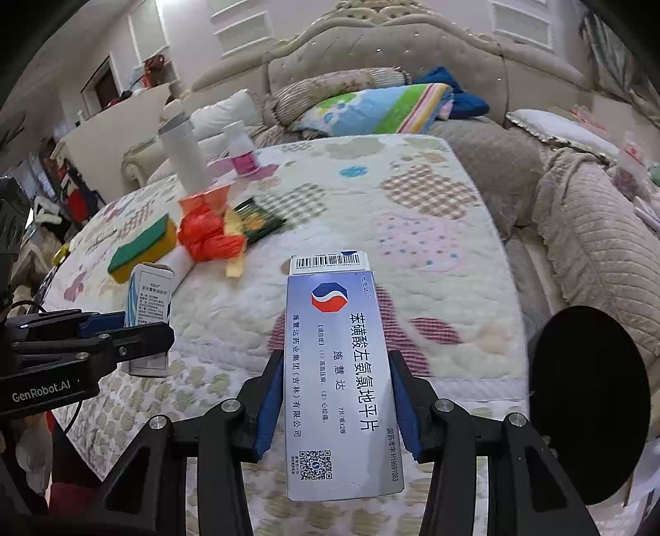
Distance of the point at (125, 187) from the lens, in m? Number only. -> 1.246
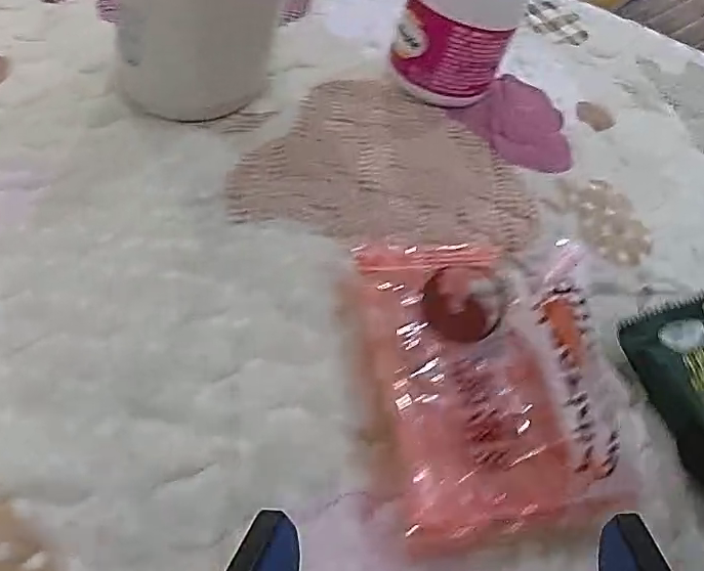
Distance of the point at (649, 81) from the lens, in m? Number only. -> 0.343
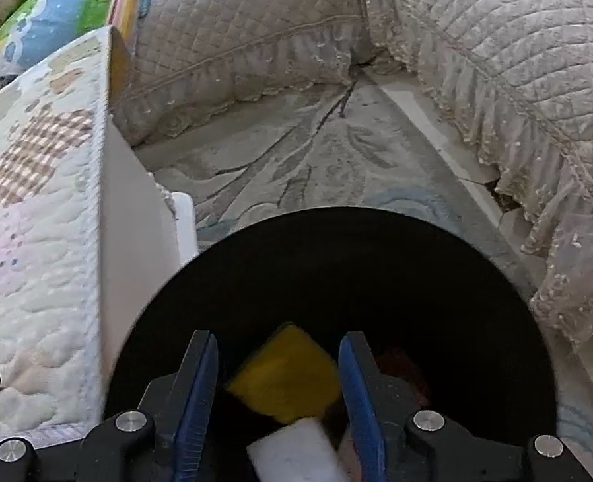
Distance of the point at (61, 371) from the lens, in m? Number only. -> 0.170
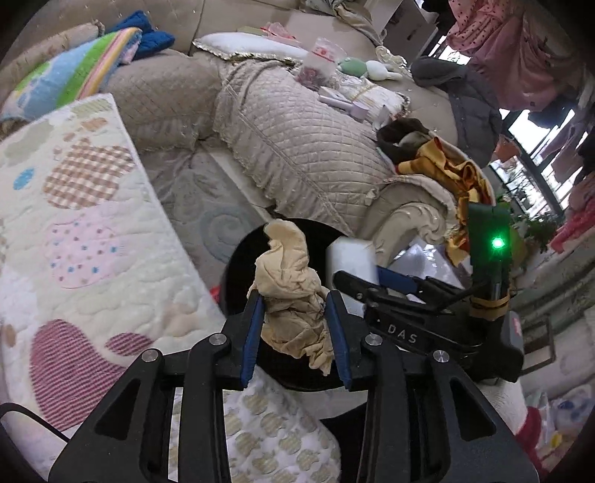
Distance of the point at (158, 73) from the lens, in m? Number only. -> 0.596
